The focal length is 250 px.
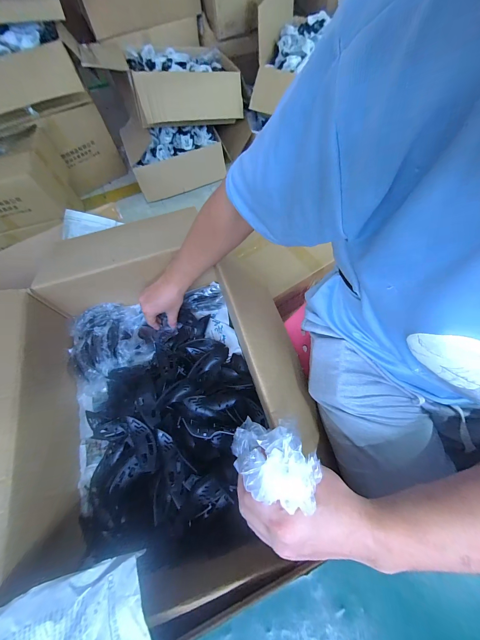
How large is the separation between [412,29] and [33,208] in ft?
4.585

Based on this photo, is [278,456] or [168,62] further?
[168,62]

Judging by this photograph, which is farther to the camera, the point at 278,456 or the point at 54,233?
the point at 54,233

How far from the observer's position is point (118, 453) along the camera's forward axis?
0.453m

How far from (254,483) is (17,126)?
1.612 metres

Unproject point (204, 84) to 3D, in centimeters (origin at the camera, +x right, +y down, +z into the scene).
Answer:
(-15.4, -103.3, 110.4)

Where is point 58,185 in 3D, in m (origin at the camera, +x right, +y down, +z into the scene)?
(-0.834, -0.618, 1.156)

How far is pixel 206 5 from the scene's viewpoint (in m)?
1.156

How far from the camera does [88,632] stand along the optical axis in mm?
241

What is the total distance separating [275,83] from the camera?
1.073 meters

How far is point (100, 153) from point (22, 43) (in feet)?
1.453

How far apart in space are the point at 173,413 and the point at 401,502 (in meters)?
0.350

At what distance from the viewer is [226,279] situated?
451 millimetres

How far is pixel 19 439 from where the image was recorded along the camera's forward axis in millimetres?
379

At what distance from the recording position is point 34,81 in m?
1.017

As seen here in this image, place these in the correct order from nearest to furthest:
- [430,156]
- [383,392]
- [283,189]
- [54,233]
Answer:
[430,156] → [283,189] → [383,392] → [54,233]

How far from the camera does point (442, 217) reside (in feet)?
0.575

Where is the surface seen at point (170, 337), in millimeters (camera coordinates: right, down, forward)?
(-156, 39, 567)

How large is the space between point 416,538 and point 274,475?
13.4cm

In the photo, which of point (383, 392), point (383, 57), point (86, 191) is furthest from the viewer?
point (86, 191)

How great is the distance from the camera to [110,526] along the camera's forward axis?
16.58 inches

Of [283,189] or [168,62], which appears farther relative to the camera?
[168,62]

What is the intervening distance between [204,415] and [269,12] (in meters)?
1.636
